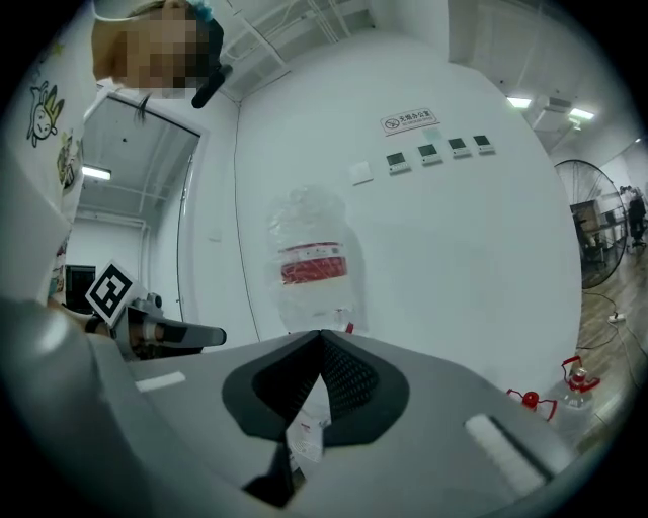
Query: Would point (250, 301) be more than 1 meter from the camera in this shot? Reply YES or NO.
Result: NO
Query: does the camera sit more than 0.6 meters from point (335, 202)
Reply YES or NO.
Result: NO
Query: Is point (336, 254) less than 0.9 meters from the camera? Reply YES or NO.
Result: YES
